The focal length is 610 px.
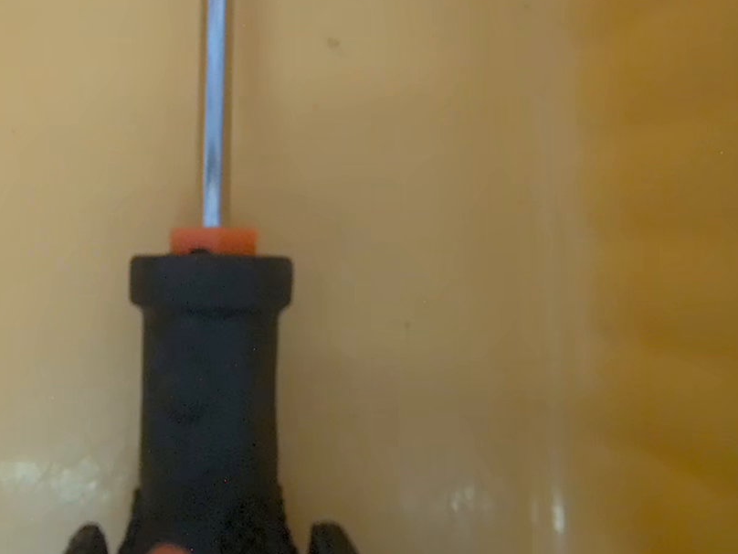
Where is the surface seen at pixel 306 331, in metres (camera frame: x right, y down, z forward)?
(-0.012, 0.009, 0.115)

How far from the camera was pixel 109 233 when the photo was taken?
0.347 feet

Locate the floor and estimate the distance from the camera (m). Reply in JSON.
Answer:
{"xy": [13, 8], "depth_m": 0.097}

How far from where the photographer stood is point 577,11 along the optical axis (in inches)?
4.40

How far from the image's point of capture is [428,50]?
0.364ft

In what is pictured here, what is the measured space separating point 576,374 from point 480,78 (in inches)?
2.01

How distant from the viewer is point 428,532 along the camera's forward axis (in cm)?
12.4

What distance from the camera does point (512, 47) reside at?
0.113m

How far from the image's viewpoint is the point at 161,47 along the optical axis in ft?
0.339

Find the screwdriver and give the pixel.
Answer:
[212, 369]

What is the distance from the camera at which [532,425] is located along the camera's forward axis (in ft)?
0.409

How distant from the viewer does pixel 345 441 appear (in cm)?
12.0

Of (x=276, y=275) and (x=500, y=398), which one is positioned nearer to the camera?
(x=276, y=275)

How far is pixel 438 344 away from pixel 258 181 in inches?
1.67

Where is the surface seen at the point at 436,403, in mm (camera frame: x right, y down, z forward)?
(10, 21, 121)

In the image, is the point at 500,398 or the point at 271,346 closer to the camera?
the point at 271,346

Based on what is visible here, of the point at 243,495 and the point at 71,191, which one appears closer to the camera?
the point at 243,495

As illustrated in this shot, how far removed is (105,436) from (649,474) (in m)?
0.091
